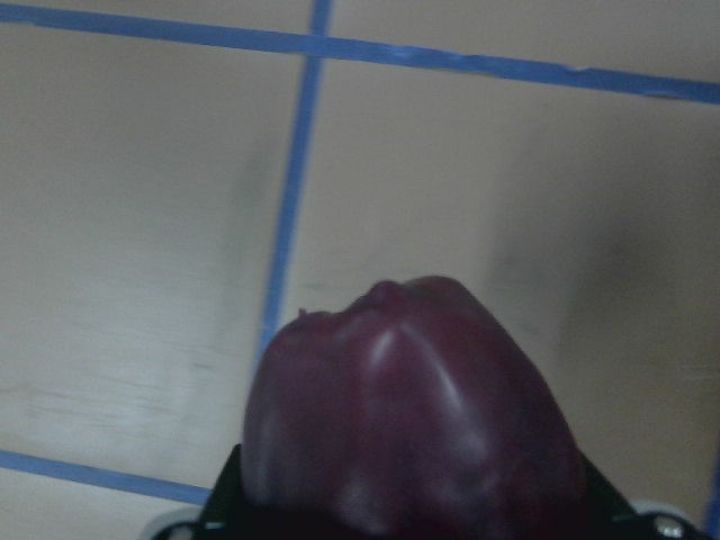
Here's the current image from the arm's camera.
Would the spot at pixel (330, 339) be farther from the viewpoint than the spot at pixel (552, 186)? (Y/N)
N

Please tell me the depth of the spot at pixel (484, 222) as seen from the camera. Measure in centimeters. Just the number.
25.6

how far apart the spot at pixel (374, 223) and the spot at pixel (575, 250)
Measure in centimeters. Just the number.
9.9

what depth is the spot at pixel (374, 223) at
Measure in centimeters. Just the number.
26.1

